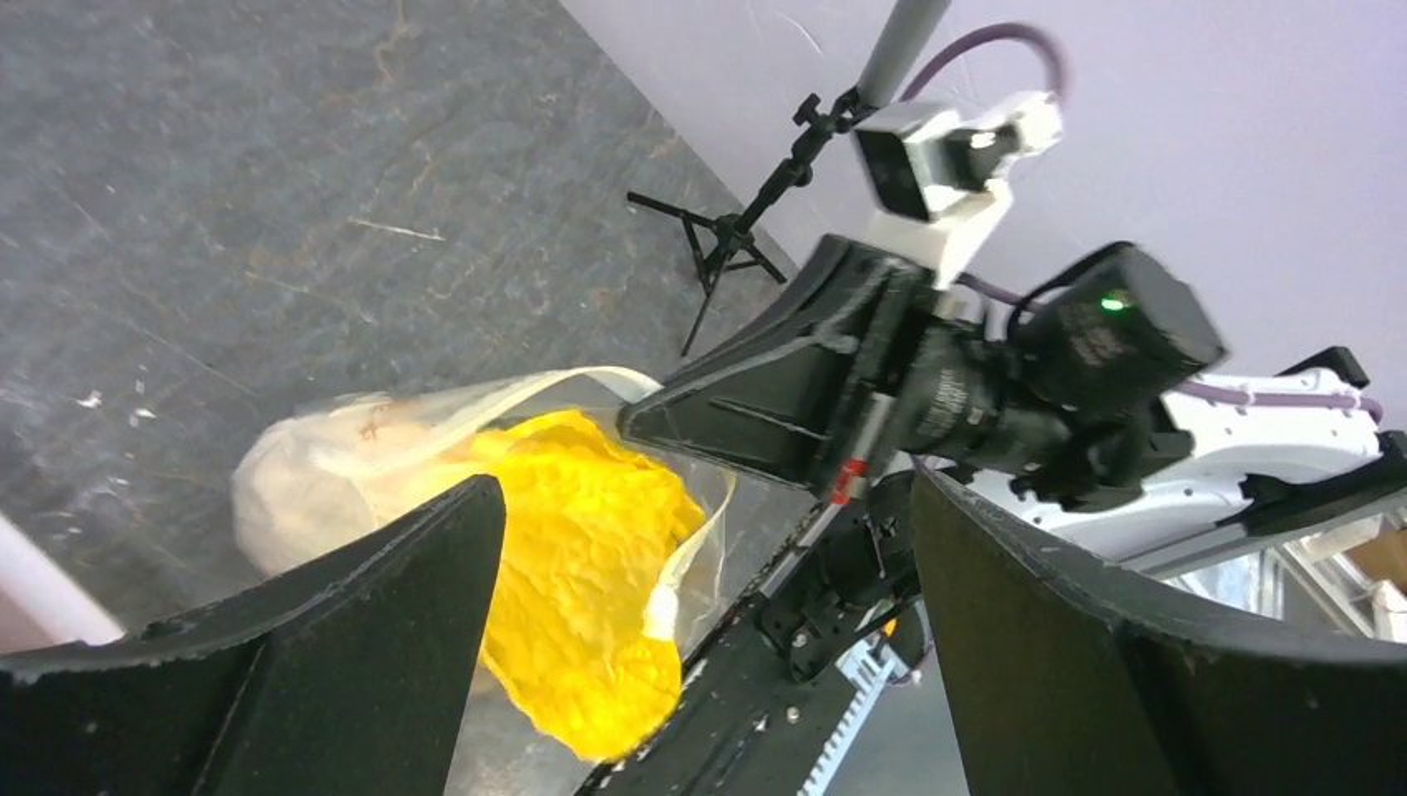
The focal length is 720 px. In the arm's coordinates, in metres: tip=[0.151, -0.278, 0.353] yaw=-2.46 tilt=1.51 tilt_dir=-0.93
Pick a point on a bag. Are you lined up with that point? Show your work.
Bag: at (608, 604)
Spot straight below the gripper: (500, 667)
Gap right in the picture ≈ 0.036 m
Gap up in the picture ≈ 0.026 m
Picture right, in the arm's axes = (cos(yaw), sin(yaw)) = (cos(-2.46), sin(-2.46)) = (-0.777, -0.630)
Picture up, in the arm's axes = (-sin(yaw), cos(yaw)) = (0.630, -0.777)
Move = gap right × picture right + gap up × picture up = 0.036 × (-0.777, -0.630) + 0.026 × (0.630, -0.777) = (-0.012, -0.043) m
Goal = tip + move = (0.151, -0.278) + (-0.012, -0.043) = (0.139, -0.321) m
Distance to move = √((-0.012)² + (-0.043)²) = 0.045 m
Lined up (within 0.02 m)? 0.045 ≥ 0.02, so no
